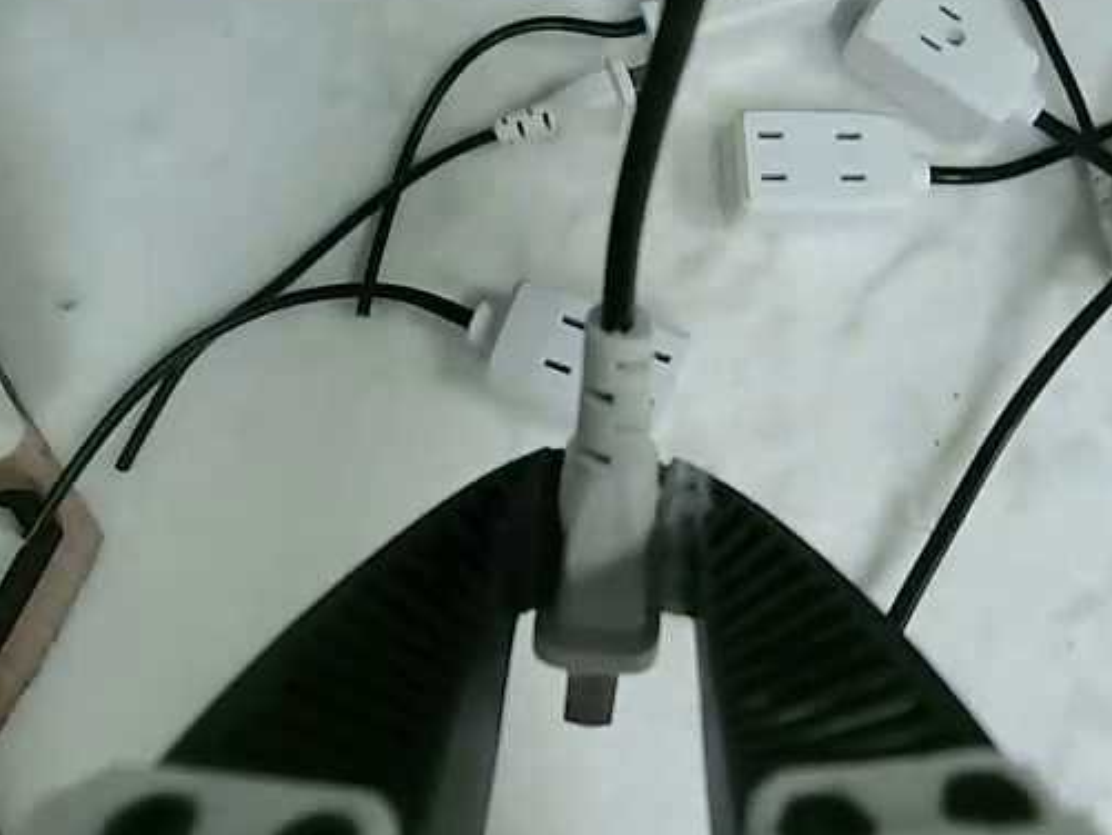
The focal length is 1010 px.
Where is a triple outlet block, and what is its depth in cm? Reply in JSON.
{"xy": [831, 163], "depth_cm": 28.0}
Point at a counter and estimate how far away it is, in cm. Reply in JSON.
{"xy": [260, 92], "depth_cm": 27.8}
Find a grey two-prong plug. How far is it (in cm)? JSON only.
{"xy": [598, 594], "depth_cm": 12.2}
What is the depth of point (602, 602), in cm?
12.2
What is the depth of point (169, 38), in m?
0.280
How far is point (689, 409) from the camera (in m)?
0.267
